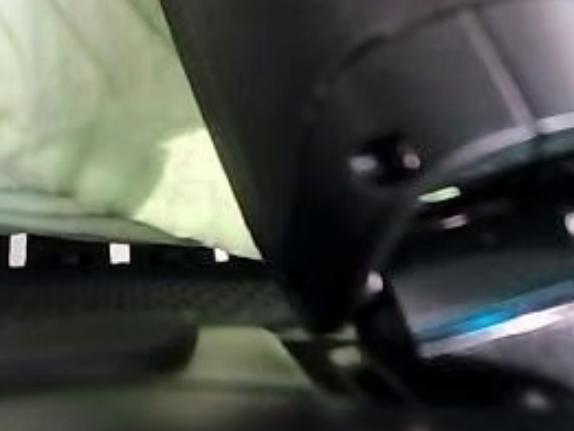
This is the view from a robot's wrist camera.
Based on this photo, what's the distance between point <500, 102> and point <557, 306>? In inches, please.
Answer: around 0.8 in
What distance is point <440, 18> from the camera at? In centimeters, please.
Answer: around 5.1 cm
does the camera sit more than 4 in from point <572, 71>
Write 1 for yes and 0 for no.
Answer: 0
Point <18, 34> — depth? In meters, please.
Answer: around 0.082 m
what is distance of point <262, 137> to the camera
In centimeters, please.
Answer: around 5.8 cm
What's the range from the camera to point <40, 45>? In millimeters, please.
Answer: around 83 mm
